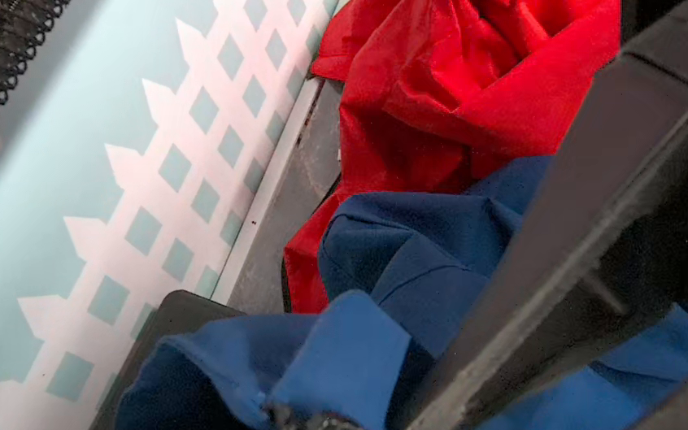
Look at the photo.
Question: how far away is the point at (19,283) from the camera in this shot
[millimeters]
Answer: approx. 363 mm

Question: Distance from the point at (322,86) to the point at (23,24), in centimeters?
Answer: approx. 47.0 cm

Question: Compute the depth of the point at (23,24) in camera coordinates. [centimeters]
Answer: approx. 17.7 cm

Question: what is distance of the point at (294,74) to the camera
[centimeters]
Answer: approx. 63.2 cm

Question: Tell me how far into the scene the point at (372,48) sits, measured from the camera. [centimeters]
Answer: approx. 37.6 cm

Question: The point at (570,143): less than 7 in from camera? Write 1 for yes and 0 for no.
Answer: 1

